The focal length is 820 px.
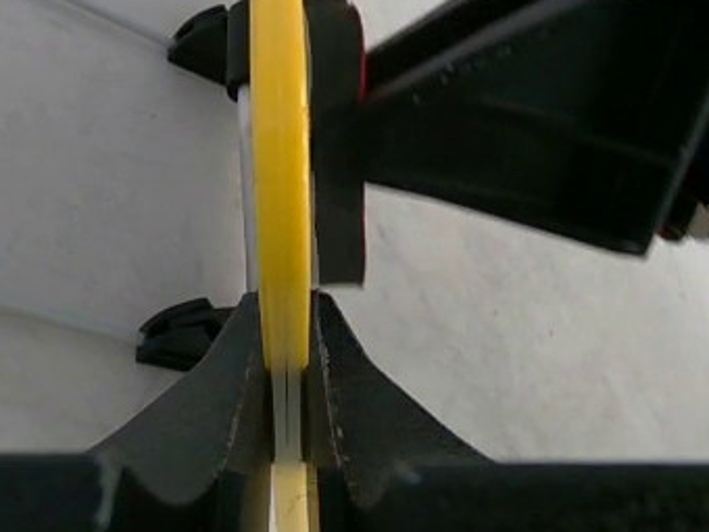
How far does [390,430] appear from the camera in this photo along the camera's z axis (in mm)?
86

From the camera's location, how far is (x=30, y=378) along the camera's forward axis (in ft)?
0.824

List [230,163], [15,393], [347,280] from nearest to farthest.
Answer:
[347,280] < [15,393] < [230,163]

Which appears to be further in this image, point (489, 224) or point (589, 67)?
point (489, 224)

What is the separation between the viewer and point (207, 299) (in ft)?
1.019

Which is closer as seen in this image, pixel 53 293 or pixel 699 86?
pixel 699 86

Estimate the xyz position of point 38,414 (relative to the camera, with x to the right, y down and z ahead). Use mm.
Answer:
(-97, 45, 248)

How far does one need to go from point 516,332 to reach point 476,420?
0.071 metres

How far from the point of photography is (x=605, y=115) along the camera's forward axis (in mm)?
189

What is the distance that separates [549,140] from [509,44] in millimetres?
25

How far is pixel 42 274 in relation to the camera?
0.270m

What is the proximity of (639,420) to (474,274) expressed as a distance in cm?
13.3

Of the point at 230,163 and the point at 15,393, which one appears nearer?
the point at 15,393

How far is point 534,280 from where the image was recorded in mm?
473

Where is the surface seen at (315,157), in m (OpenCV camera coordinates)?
(-0.009, -0.025, 0.185)

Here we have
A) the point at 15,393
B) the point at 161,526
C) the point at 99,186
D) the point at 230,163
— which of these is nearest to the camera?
the point at 161,526

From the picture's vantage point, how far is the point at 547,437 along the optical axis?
1.351ft

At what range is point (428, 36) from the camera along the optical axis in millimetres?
212

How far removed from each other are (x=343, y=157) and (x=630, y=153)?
0.066 meters

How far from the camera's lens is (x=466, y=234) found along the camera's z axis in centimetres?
44.9

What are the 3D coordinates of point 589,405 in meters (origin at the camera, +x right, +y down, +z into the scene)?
(0.124, 0.074, 0.449)

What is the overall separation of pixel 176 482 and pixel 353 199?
12.8 cm
